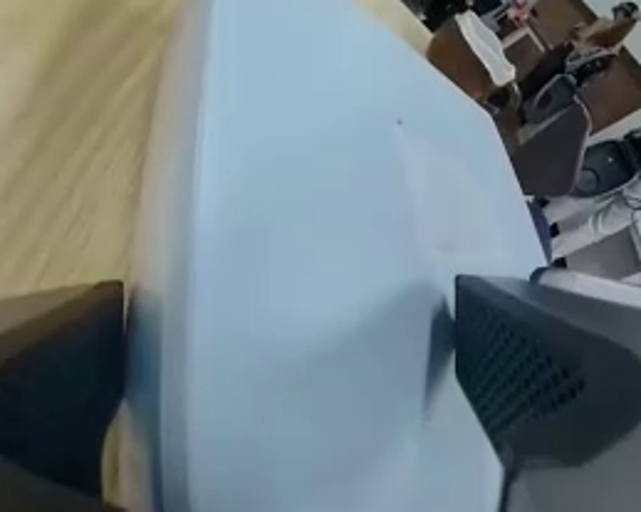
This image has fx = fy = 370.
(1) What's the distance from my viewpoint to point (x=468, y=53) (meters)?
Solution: ~0.348 meters
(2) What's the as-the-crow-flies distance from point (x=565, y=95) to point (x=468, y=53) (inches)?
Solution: ~139.8 inches
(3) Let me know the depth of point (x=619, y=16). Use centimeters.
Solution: ~225.1 centimeters
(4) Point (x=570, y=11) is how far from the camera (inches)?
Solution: ~146.6 inches
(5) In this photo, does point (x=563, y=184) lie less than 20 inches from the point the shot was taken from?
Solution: no
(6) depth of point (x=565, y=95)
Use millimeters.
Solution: ~2930 millimeters
